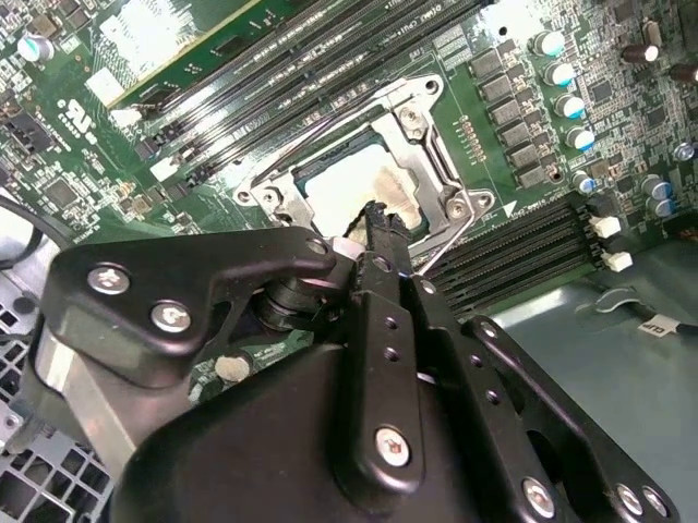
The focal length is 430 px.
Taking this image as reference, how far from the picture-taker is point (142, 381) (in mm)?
66

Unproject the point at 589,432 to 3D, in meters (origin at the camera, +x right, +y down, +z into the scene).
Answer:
(0.052, 0.037, 0.092)

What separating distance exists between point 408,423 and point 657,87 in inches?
7.07

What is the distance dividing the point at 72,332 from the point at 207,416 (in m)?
0.03

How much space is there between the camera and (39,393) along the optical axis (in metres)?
0.07

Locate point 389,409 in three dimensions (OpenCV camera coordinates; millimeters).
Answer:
(7, 24, 69)

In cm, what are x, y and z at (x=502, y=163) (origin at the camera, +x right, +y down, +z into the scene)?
(6.7, -4.1, 18.7)

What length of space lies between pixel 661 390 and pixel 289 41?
190 mm

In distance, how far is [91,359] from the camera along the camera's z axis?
0.07 metres

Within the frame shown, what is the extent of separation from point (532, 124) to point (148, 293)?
0.17 meters

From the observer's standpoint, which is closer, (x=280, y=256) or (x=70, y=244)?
(x=280, y=256)

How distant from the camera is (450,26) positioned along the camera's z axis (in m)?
0.16

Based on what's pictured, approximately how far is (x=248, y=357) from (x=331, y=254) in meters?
0.15

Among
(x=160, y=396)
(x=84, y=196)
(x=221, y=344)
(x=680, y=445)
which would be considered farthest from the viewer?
(x=84, y=196)

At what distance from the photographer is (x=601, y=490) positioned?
0.255ft

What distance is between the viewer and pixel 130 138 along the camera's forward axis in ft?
0.61

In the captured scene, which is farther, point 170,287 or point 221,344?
point 221,344

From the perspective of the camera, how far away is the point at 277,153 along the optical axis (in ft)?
0.61

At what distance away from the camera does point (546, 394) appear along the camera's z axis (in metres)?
0.10

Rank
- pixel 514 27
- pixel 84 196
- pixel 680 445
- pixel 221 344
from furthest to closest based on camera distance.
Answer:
pixel 84 196
pixel 514 27
pixel 680 445
pixel 221 344

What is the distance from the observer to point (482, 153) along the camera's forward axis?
0.18m

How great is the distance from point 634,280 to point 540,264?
0.136 feet

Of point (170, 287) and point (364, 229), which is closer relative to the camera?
point (170, 287)
